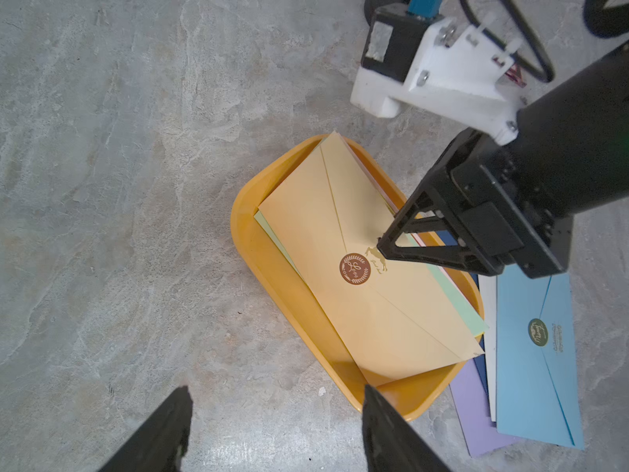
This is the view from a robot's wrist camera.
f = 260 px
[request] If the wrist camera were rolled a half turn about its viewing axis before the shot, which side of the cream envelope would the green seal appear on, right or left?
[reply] left
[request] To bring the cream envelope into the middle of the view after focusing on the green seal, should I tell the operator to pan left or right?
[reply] left
